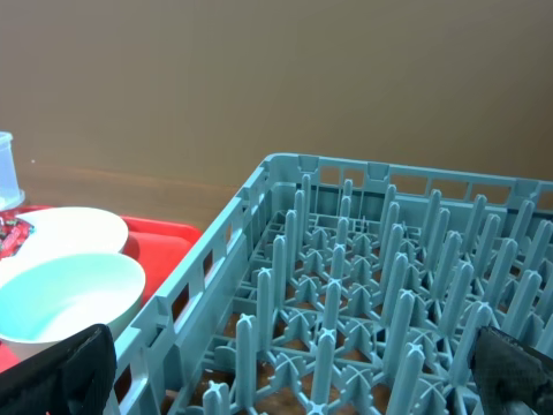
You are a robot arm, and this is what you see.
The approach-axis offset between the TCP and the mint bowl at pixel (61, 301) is 8.3 inches.
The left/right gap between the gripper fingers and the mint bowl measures 8.8 inches left.
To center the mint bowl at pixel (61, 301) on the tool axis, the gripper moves 8.8 inches left and 6.2 inches down.
